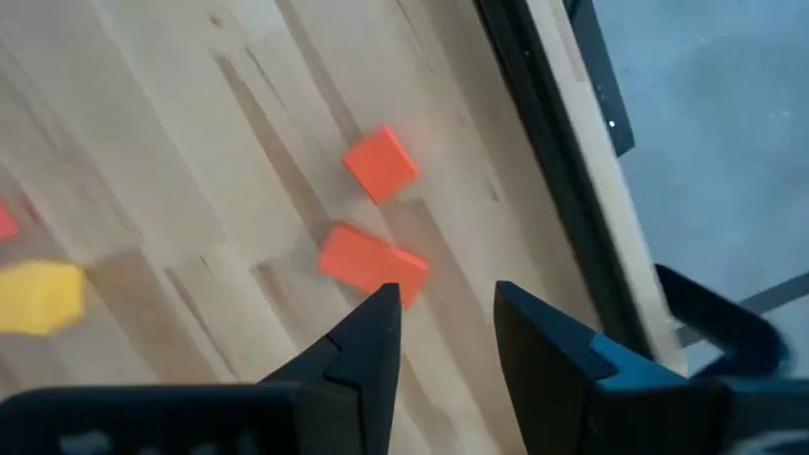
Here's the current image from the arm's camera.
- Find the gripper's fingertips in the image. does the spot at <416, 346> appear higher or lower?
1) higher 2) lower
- 2)
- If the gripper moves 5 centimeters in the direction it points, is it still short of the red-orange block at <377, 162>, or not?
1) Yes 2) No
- 1)
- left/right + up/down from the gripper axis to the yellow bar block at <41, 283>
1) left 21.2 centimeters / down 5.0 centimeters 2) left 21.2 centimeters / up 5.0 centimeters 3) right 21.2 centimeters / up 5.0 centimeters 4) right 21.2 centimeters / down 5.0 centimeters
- 1)
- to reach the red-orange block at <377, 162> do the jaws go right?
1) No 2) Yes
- 1)
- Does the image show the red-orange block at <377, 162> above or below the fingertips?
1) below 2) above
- 2)
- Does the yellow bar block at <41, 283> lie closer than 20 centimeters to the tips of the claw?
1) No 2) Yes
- 1)
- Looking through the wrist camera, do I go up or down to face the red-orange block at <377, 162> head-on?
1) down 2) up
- 2)
